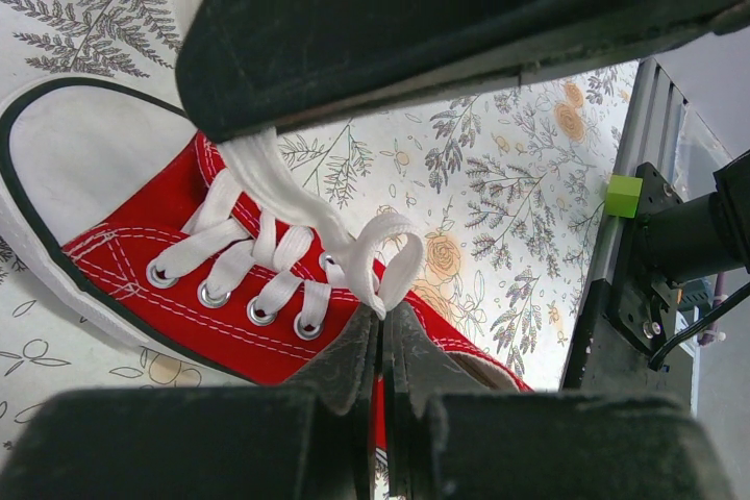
By how much, and which way, is the eyelets @ (252, 310) off to the side of the gripper?
a: right: 4 centimetres
b: left: 4 centimetres
Answer: b
Along the viewing direction, how far away is the eyelets @ (252, 310)?
a: 8 centimetres
b: 15 centimetres
c: 4 centimetres
Answer: b
